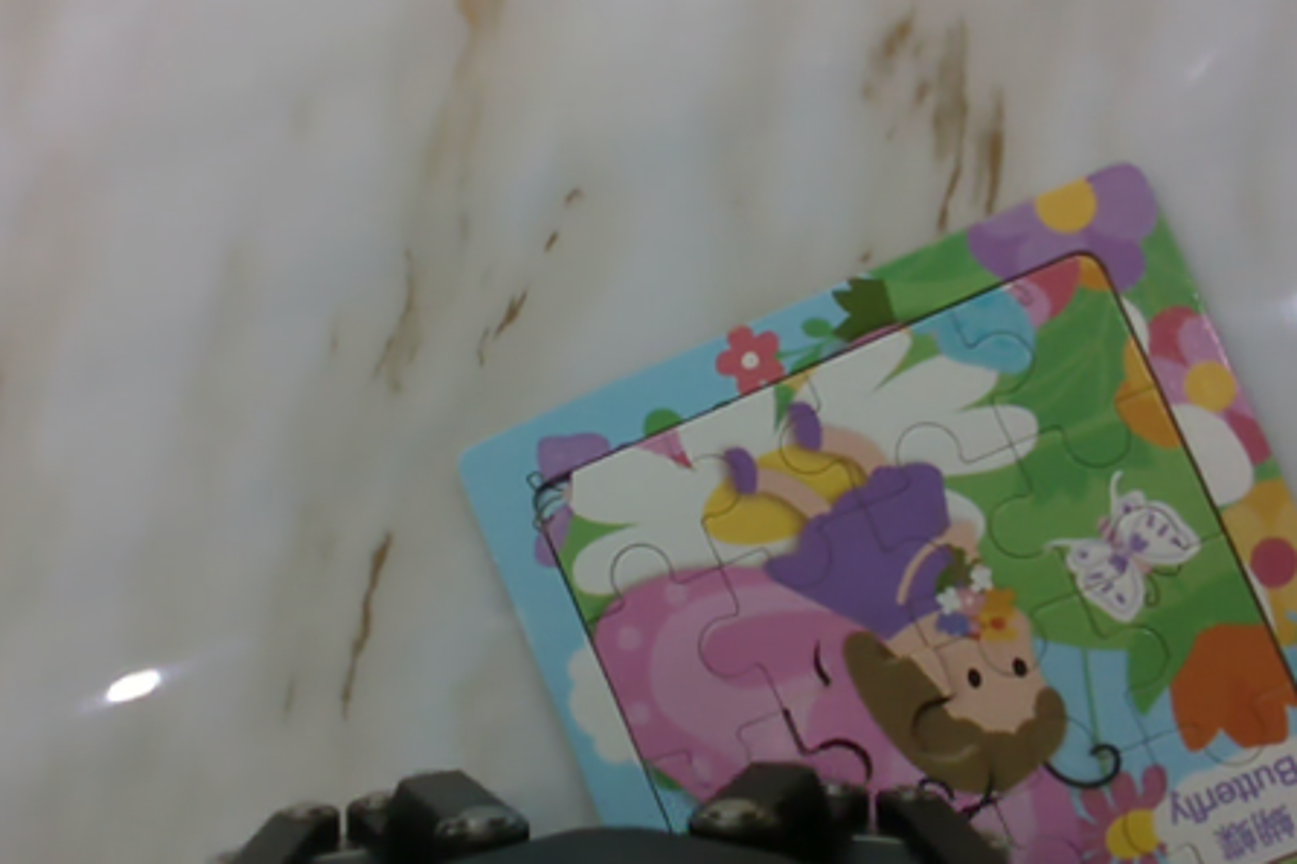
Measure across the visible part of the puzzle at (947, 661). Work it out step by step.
Physical span ≈ 14.6 cm
Edge pixels: (604, 809), (1293, 512)
Span in the image = √((1293 - 604)² + (809 - 512)²) = 750 px
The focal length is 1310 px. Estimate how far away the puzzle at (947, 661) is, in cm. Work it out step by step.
Depth = focal length · physical span / span in the image = 1310 · 14.6 / 750 = 25.5 cm
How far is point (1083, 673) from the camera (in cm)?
25.5
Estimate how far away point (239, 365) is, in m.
0.280
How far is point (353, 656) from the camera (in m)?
0.275
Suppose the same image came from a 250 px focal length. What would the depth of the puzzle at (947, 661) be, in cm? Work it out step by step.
Depth = focal length · physical span / span in the image = 250 · 14.6 / 750 = 4.9 cm
